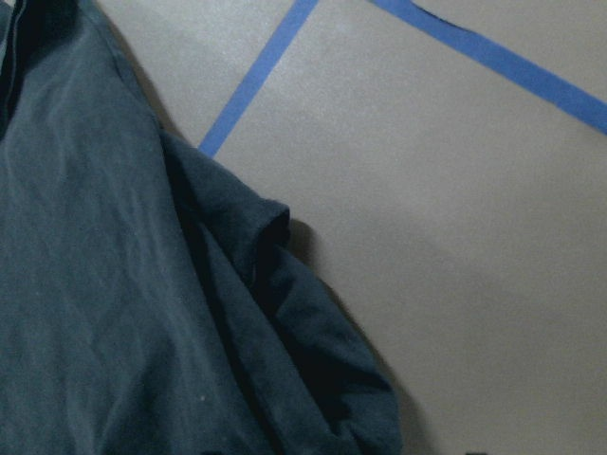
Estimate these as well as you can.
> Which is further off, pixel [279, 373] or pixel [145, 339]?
pixel [145, 339]
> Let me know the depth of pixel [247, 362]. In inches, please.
6.7 in
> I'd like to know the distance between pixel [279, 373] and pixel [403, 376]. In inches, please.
1.9 in
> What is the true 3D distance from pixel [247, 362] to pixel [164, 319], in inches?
1.9 in
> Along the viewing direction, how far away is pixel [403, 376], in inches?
6.9 in
